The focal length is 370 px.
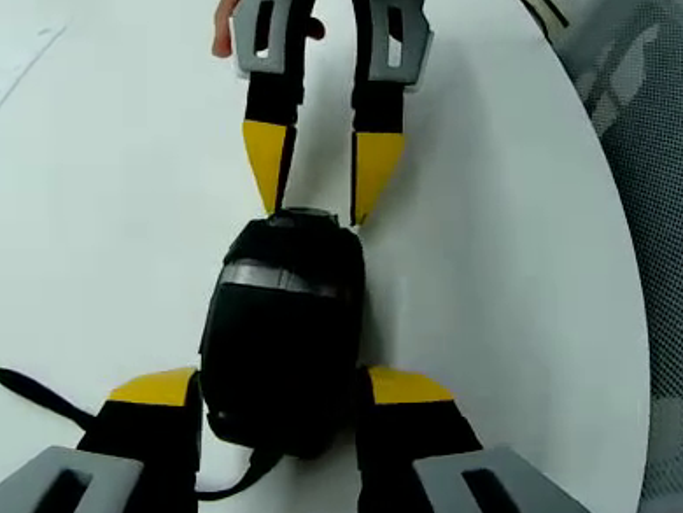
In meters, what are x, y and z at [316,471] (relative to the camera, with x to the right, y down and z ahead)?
(-0.008, 0.103, 0.155)

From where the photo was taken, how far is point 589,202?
0.750 ft

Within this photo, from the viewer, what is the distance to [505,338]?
0.188 meters

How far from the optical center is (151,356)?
171 mm

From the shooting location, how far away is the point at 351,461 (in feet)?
0.520

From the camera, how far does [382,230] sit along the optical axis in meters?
0.211

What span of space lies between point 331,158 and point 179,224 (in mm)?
104

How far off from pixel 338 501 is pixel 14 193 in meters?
0.306

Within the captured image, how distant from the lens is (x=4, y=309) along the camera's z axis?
6.59 inches

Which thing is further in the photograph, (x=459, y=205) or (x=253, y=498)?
(x=459, y=205)

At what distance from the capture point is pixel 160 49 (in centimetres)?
27.8

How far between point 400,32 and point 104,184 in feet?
0.688

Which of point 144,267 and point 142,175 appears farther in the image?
point 142,175

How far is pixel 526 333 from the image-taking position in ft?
0.622

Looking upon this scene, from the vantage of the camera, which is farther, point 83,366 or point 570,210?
point 570,210

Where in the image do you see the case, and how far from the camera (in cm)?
[284,330], 9.6 cm

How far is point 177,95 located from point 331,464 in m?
0.273

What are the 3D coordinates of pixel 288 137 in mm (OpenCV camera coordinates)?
(-24, -55, 164)
